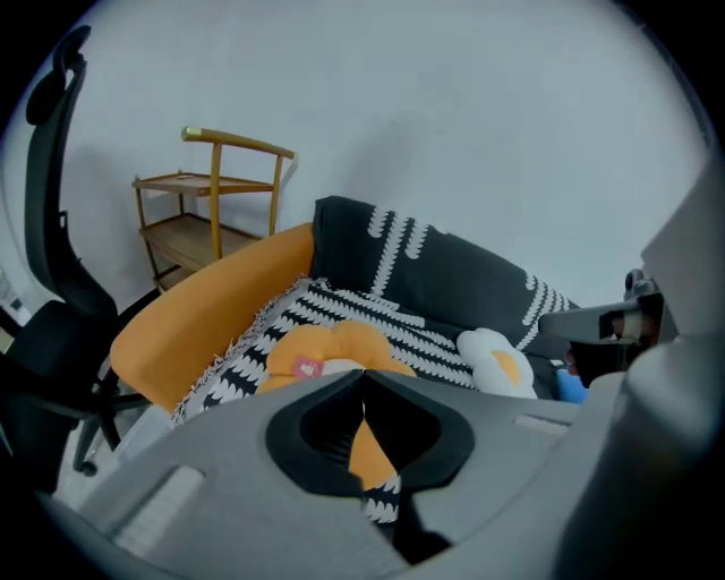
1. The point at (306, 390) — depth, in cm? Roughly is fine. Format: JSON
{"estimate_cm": 8}
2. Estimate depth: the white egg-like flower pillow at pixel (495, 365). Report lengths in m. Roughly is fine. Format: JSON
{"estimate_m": 0.35}
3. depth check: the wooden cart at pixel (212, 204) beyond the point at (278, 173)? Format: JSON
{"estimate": false}
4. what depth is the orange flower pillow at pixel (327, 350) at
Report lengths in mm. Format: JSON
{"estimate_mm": 301}
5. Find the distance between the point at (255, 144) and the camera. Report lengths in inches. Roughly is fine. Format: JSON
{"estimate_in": 12}
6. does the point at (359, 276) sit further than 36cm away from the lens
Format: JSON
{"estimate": true}
